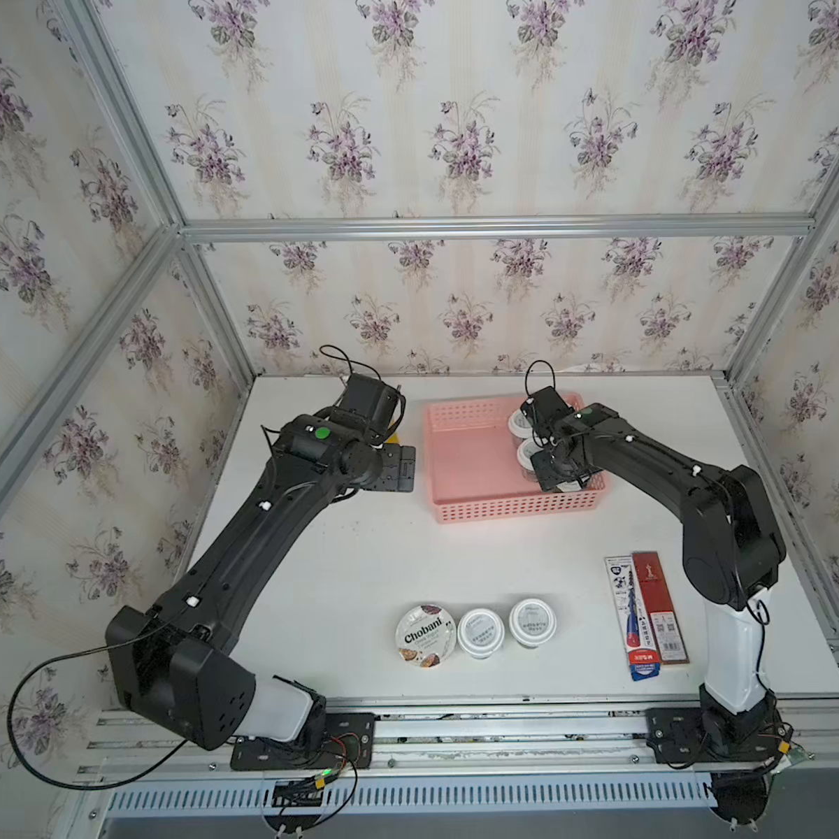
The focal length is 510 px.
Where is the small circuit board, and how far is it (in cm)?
(306, 791), 72.2 cm
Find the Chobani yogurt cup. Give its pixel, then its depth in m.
(426, 635), 0.797 m
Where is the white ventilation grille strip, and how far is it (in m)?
(626, 796), 0.712 m
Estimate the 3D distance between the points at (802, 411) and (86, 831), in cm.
137.4
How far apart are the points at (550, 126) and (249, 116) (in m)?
0.496
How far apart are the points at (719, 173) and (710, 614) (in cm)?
76.8
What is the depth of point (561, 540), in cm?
97.0
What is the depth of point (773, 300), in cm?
109.4
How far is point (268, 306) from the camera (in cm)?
111.2
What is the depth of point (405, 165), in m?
0.905
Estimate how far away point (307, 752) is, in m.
0.659
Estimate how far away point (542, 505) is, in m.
0.959
